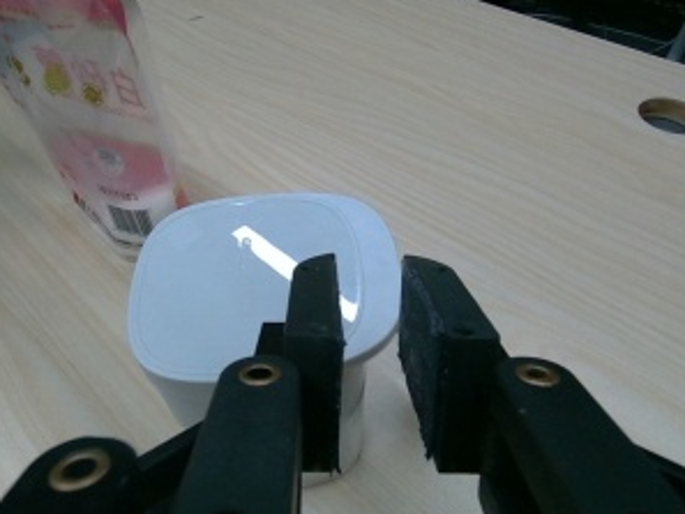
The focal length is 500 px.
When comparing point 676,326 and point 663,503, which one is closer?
point 663,503

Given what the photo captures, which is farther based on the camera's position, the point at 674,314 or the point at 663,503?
the point at 674,314

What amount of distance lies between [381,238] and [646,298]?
0.662ft

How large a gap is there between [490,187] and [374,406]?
181 millimetres

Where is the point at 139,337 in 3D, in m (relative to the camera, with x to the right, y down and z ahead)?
(-0.061, 0.024, 0.149)

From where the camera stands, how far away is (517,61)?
1.500ft

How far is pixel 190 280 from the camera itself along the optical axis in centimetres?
16.3

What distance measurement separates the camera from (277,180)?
36.0 centimetres

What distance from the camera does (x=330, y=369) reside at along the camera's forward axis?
0.076 meters

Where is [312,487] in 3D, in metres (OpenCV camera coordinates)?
(-0.014, 0.105, 0.226)

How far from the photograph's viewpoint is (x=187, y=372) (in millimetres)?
142

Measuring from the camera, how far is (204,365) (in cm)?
14.3

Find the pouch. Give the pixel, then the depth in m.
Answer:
(86, 93), 0.222 m

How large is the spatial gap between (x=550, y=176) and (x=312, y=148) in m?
0.173

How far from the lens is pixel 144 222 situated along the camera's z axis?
273 mm

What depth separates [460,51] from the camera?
0.469 m

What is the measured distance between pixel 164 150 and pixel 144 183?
0.78 inches
